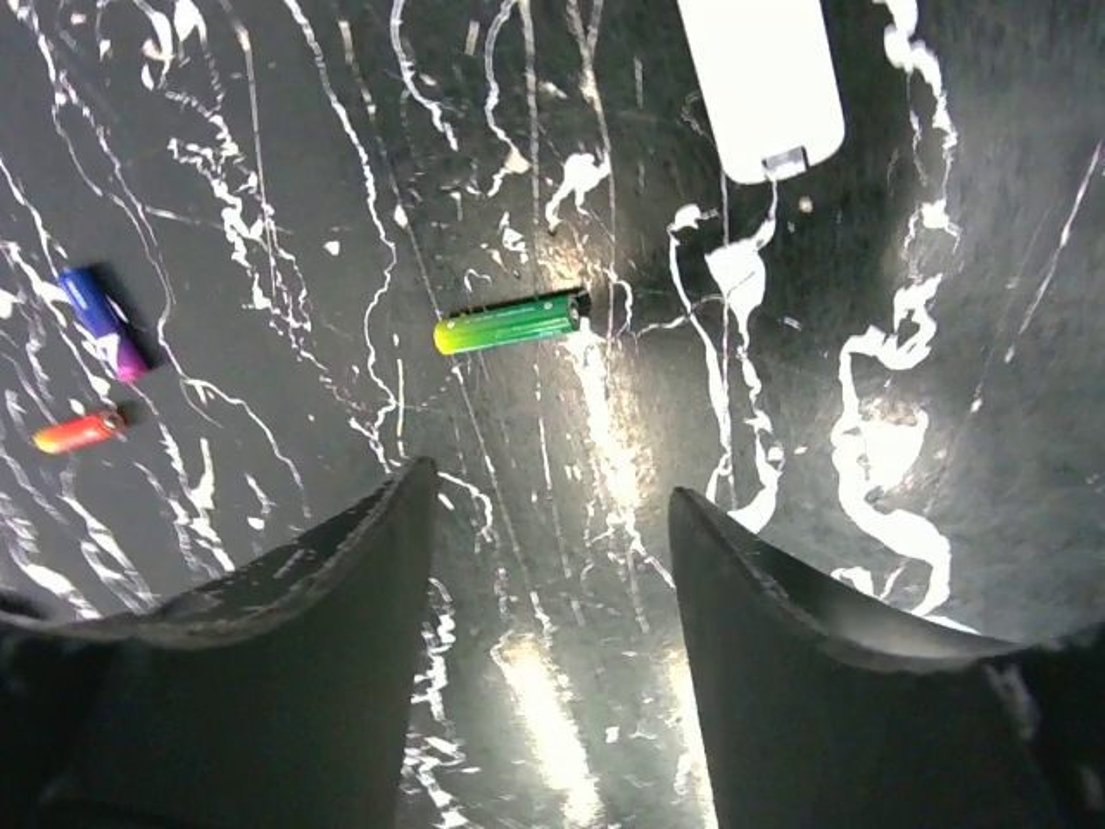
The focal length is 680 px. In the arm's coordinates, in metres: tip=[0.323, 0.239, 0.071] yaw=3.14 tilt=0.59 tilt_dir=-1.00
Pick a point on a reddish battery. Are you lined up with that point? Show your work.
Reddish battery: pixel (76, 430)
Going straight down, the gripper lands at: (621, 416)
Gap right in the picture: about -0.222 m
Gap up in the picture: about -0.028 m
Picture right, in the arm's axes = (cos(yaw), sin(yaw)) = (cos(3.14), sin(3.14)) = (-1.000, 0.002)
Picture up, in the arm's axes = (-sin(yaw), cos(yaw)) = (-0.002, -1.000)
Move = gap right * picture right + gap up * picture up = -0.222 * (-1.000, 0.002) + (-0.028) * (-0.002, -1.000) = (0.222, 0.028) m
Goal = tip + move = (0.323, 0.239) + (0.222, 0.028) = (0.545, 0.267) m
Distance to move = sqrt(0.222^2 + 0.028^2) = 0.224 m
Lined up (within 0.02 m)? 0.224 >= 0.02, so no
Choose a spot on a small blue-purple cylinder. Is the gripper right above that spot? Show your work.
Small blue-purple cylinder: pixel (104, 323)
Going straight down, the gripper lands at: (621, 416)
Gap right in the picture: about -0.190 m
Gap up in the picture: about 0.018 m
Picture right, in the arm's axes = (cos(yaw), sin(yaw)) = (cos(3.14), sin(3.14)) = (-1.000, 0.002)
Picture up, in the arm's axes = (-sin(yaw), cos(yaw)) = (-0.002, -1.000)
Move = gap right * picture right + gap up * picture up = -0.190 * (-1.000, 0.002) + 0.018 * (-0.002, -1.000) = (0.190, -0.018) m
Goal = tip + move = (0.323, 0.239) + (0.190, -0.018) = (0.513, 0.221) m
Distance to move = sqrt(0.190^2 + (-0.018)^2) = 0.191 m
Lined up (within 0.02 m)? 0.191 >= 0.02, so no
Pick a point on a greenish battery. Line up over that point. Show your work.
Greenish battery: pixel (510, 323)
Going straight down, the gripper lands at: (621, 416)
Gap right in the picture: about -0.030 m
Gap up in the picture: about 0.029 m
Picture right, in the arm's axes = (cos(yaw), sin(yaw)) = (cos(3.14), sin(3.14)) = (-1.000, 0.002)
Picture up, in the arm's axes = (-sin(yaw), cos(yaw)) = (-0.002, -1.000)
Move = gap right * picture right + gap up * picture up = -0.030 * (-1.000, 0.002) + 0.029 * (-0.002, -1.000) = (0.030, -0.029) m
Goal = tip + move = (0.323, 0.239) + (0.030, -0.029) = (0.353, 0.210) m
Distance to move = sqrt(0.030^2 + (-0.029)^2) = 0.042 m
Lined up already (within 0.02 m)? 0.042 >= 0.02, so no
